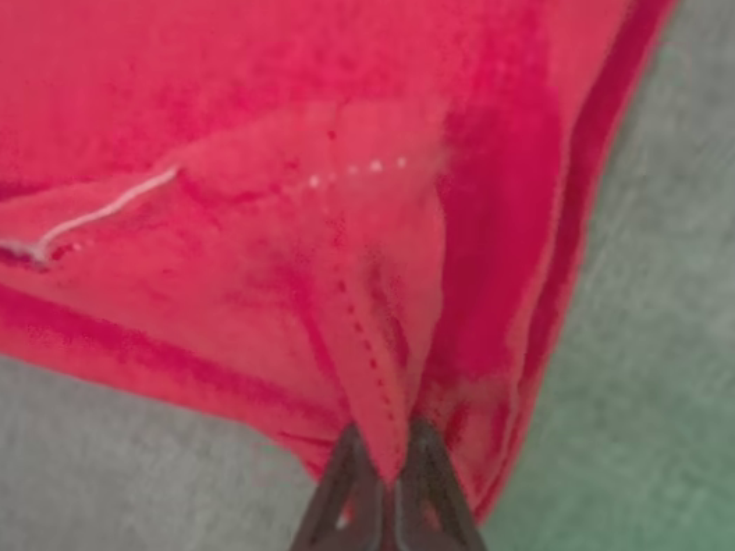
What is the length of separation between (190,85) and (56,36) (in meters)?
0.028

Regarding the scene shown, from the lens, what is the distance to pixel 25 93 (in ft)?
0.406

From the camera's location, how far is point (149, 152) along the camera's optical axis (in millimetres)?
115

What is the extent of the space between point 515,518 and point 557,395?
0.78 inches

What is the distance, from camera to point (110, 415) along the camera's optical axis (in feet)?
0.424

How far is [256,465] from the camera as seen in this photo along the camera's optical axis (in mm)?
116

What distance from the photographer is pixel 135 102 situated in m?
0.117

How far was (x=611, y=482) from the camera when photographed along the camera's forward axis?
0.096 m

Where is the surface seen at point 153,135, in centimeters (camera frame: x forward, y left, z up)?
(11.4, 3.5, 2.3)

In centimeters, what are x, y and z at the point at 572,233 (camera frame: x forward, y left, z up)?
(9.6, -2.9, 0.6)

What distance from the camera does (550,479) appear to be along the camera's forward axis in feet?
0.326

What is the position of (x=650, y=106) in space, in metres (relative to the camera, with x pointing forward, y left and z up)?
(0.093, -0.038, 0.023)

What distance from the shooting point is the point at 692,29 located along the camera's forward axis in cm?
9.1

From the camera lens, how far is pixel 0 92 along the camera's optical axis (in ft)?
0.413
